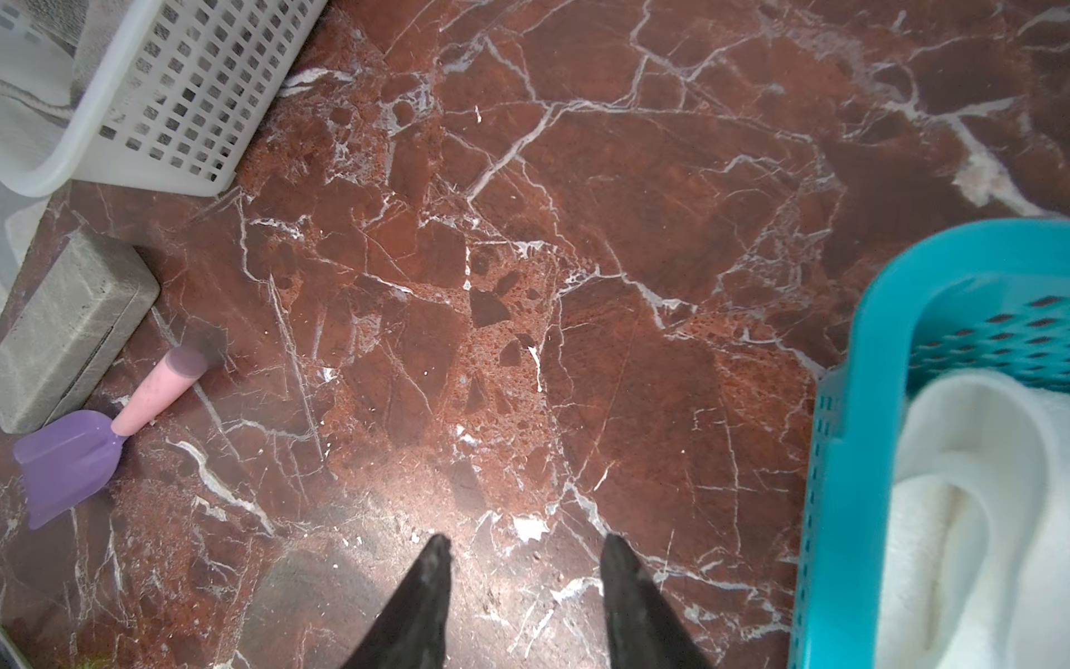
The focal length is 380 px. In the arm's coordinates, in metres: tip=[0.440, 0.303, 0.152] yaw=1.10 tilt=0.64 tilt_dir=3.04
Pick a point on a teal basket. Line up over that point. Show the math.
Teal basket: pixel (967, 303)
Spot straight below the gripper: (579, 455)
Error right in the image: about 0.132 m
Error up in the image: about 0.062 m
Image right, in the arm's axes = (cos(yaw), sin(yaw)) = (cos(1.10), sin(1.10)) = (0.454, 0.891)
Image up, in the arm's axes = (-sin(yaw), cos(yaw)) = (-0.891, 0.454)
Move = error right * image right + error up * image up = 0.132 * (0.454, 0.891) + 0.062 * (-0.891, 0.454) = (0.005, 0.146) m
New position = tip + move = (0.440, 0.303) + (0.005, 0.146) = (0.445, 0.449) m
Length of the move = sqrt(0.005^2 + 0.146^2) = 0.146 m
Already lined up (within 0.02 m)? 0.146 >= 0.02, so no
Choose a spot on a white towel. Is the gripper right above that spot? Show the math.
White towel: pixel (964, 633)
Spot straight below the gripper: (579, 455)
Error right in the image: about 0.162 m
Error up in the image: about -0.059 m
Image right, in the arm's axes = (cos(yaw), sin(yaw)) = (cos(1.10), sin(1.10)) = (0.454, 0.891)
Image up, in the arm's axes = (-sin(yaw), cos(yaw)) = (-0.891, 0.454)
Move = error right * image right + error up * image up = 0.162 * (0.454, 0.891) + (-0.059) * (-0.891, 0.454) = (0.126, 0.118) m
New position = tip + move = (0.440, 0.303) + (0.126, 0.118) = (0.566, 0.421) m
Length of the move = sqrt(0.126^2 + 0.118^2) = 0.173 m
Lined up (within 0.02 m)? 0.173 >= 0.02, so no
